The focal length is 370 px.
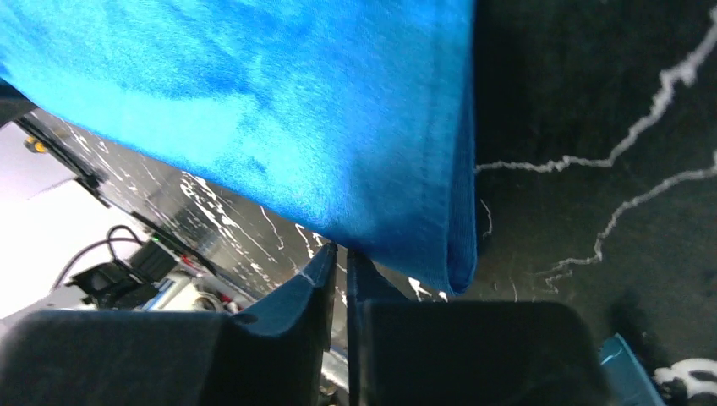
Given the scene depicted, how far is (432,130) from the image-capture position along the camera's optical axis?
8.0cm

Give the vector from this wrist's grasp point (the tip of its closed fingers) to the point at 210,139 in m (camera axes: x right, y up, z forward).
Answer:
(-0.057, 0.047, 0.010)

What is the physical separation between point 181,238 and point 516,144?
512mm

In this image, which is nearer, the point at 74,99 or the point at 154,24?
the point at 154,24

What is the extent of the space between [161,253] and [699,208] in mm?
655

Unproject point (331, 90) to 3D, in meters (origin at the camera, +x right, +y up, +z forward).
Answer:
(-0.007, 0.029, 0.091)

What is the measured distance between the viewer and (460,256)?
11.0cm

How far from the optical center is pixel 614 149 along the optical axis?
0.064 meters

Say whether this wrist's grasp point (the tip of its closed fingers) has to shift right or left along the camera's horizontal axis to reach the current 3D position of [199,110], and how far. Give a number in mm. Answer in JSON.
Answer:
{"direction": "left", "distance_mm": 56}

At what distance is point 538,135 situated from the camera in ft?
0.230

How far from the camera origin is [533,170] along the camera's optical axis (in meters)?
0.077

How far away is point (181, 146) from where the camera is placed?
188 millimetres

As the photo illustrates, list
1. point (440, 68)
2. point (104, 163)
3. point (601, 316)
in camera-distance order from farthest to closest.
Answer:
point (104, 163) → point (601, 316) → point (440, 68)

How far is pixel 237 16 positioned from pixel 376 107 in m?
0.044

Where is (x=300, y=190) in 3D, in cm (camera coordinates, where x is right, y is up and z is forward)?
(-2.2, 0.6, 14.0)

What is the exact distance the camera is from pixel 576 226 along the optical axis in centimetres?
8.2

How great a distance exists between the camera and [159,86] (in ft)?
0.503

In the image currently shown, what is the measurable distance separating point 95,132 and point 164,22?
0.196 metres

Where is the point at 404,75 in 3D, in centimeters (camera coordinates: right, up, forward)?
(0.9, 2.6, 7.4)

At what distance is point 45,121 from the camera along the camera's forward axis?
42.6 centimetres

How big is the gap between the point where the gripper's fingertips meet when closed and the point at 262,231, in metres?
0.101

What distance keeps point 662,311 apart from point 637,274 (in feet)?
0.046

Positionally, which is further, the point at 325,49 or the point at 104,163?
the point at 104,163

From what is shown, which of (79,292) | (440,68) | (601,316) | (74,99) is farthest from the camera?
(79,292)

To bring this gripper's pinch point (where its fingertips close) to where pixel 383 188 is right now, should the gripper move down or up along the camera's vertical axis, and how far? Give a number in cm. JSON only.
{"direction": "up", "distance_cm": 2.3}

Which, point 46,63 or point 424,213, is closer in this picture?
point 424,213

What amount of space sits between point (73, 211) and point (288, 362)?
87.5 centimetres
